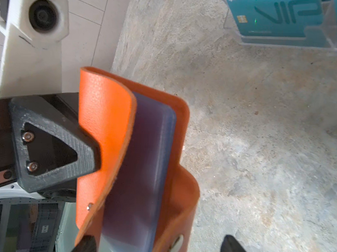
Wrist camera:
**Question:** The covers @ x=103, y=134 is the target. How far do I shift sideways and vertically to align? Round it. Reply in plain English.
**Answer:** 3cm to the left and 3cm up.

**Question:** Tell me how much farther the gripper must advance to line up with the covers @ x=103, y=134. Round it. Reply in plain English.
**Answer:** 4cm more.

